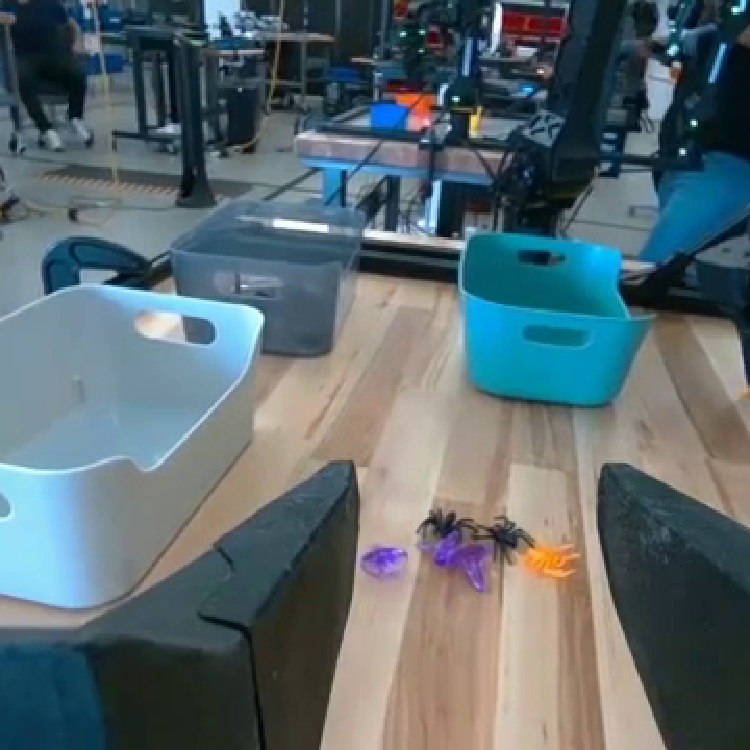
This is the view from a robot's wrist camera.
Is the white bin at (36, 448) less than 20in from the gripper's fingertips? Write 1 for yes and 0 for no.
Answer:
1
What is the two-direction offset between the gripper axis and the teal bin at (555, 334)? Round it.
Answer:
Right: 3in / down: 3in
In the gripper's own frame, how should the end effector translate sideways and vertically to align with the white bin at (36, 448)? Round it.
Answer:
Left: 10in / down: 5in
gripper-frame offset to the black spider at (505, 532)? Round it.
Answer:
Right: 1in / down: 6in / forward: 9in
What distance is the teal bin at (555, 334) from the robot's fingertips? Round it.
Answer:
15in
